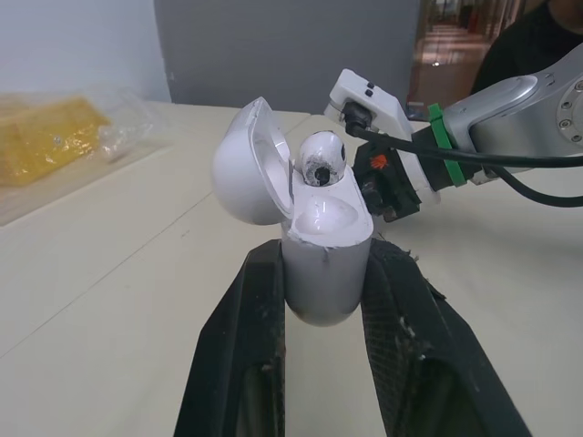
the case at column 323, row 291 to pixel column 315, row 140 straight line ... 3.7 cm
pixel column 316, row 175 ↔ pixel column 320, row 175 distance ... 0.1 cm
lens-to-pixel column 459, row 236 distance ... 28.4 cm
